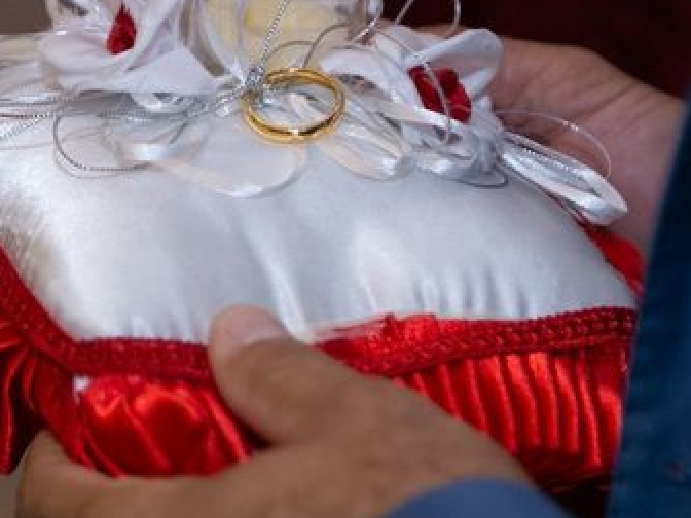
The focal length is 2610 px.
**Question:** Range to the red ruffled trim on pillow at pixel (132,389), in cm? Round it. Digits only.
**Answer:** 49

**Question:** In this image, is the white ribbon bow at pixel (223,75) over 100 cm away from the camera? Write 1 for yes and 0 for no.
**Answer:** 0

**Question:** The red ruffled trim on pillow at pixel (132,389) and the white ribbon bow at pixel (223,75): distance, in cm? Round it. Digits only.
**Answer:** 8

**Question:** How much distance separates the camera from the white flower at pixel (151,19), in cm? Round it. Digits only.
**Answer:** 52

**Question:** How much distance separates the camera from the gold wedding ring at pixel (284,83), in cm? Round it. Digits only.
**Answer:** 54

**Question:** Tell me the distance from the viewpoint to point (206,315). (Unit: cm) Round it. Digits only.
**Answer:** 50

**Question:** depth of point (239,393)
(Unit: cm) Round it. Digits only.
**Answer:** 49

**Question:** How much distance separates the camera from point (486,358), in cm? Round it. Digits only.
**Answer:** 52

